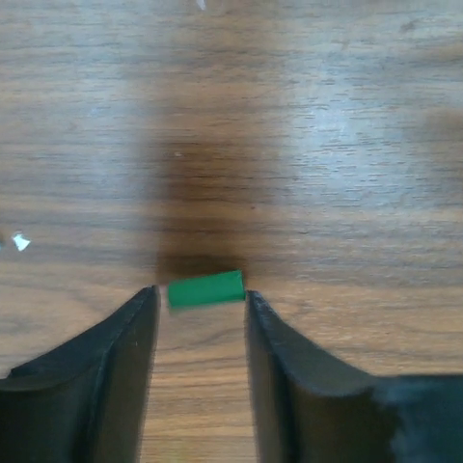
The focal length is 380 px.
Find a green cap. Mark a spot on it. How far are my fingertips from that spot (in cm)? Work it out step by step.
Where the fingertips would meet: pixel (200, 296), depth ~ 14.8 cm
Green cap: pixel (218, 288), depth ~ 14.8 cm
Forward = object depth - fingertip depth = 14.8 - 14.8 = 0.0 cm
Right of the fingertips ~ 0.7 cm
Down from the fingertips ~ -0.3 cm
Distance = sqrt(forward**2 + right**2 + down**2) = sqrt(0.0**2 + 0.7**2 + (-0.3)**2) = 0.8 cm
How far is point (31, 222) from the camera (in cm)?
14.3
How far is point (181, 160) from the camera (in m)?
0.128
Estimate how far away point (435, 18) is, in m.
0.103
